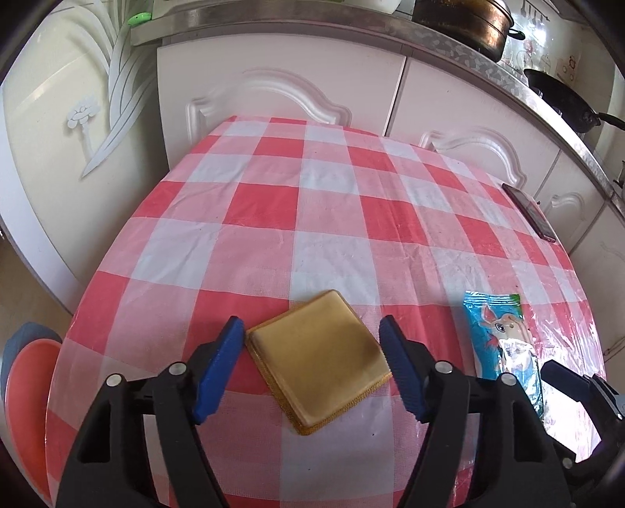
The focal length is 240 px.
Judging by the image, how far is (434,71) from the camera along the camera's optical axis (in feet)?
0.814

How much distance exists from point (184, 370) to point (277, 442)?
0.059 meters

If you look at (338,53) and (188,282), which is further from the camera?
(338,53)

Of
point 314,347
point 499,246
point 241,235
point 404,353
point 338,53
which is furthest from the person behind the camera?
point 338,53

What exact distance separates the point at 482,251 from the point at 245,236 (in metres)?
0.217

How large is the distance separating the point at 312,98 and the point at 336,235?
26.4 centimetres

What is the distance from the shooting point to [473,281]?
0.554 feet

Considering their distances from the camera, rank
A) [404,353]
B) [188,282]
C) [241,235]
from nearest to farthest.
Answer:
[404,353] → [188,282] → [241,235]

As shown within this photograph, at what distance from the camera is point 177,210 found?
17.5cm

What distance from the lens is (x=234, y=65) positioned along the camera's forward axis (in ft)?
0.868

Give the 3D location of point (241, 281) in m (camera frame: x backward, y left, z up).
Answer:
(-0.143, 0.045, -0.014)

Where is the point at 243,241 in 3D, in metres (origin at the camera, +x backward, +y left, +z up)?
(-0.164, 0.050, 0.012)

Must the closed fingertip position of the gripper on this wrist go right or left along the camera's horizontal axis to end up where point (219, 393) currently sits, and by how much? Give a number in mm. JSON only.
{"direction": "left", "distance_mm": 36}

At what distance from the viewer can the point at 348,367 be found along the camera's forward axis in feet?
0.357

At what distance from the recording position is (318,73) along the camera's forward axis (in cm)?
27.8

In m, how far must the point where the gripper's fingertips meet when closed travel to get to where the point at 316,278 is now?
0.030

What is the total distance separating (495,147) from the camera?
12.66 inches

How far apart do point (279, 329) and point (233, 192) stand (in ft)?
0.440

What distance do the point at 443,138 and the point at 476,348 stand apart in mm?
362

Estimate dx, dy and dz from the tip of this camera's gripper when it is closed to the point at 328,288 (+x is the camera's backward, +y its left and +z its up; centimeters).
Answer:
(-1.7, -0.9, 1.6)

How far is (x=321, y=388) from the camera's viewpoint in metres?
0.101

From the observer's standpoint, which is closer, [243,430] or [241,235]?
[243,430]

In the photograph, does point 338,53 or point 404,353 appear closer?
point 404,353

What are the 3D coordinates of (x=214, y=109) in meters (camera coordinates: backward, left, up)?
(-0.319, 0.166, 0.248)

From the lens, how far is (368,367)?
0.110 metres

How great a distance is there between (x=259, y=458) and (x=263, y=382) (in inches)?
1.60

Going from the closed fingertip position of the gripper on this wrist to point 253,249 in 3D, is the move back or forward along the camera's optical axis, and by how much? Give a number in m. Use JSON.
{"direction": "forward", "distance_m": 0.029}
